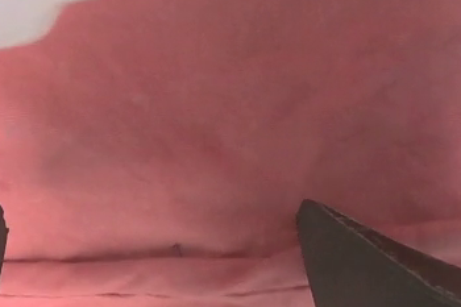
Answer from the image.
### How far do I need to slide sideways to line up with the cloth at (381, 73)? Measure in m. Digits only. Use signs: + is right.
0.066

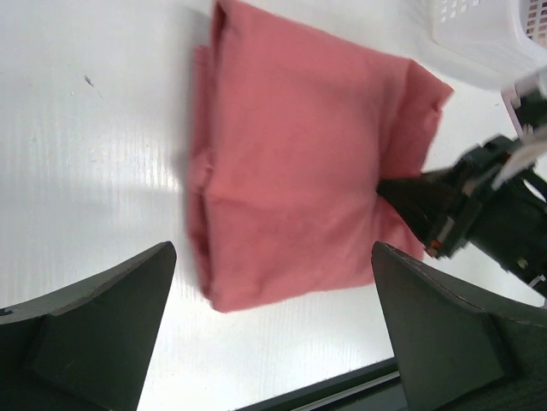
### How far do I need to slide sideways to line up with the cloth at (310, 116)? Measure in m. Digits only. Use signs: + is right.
0.035

